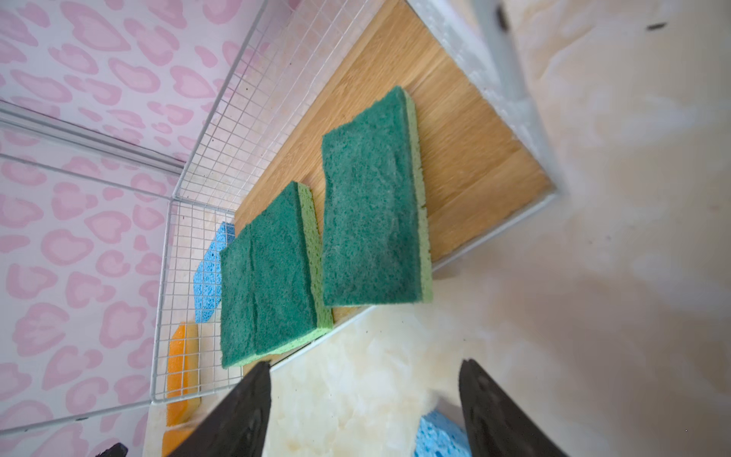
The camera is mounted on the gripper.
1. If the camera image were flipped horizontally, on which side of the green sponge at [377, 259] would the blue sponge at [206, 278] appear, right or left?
right
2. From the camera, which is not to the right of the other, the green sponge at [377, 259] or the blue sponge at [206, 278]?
the blue sponge
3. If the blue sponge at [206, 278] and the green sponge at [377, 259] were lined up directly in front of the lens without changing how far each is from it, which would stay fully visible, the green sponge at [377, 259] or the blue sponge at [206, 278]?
the green sponge
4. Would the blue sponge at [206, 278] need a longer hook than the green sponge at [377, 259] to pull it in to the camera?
yes
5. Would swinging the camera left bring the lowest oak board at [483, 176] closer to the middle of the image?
no
